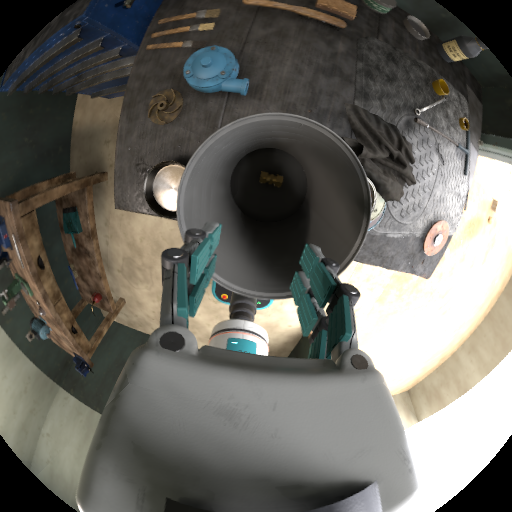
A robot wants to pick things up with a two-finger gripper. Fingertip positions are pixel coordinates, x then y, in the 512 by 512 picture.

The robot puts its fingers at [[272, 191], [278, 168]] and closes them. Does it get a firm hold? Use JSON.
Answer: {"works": false, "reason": "blocked"}

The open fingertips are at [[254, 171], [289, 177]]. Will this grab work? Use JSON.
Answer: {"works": true}

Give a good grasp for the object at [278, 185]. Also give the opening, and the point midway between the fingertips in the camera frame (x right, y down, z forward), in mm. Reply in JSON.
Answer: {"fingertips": [[258, 174], [283, 182]], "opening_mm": 65, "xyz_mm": [36, -186, 426]}

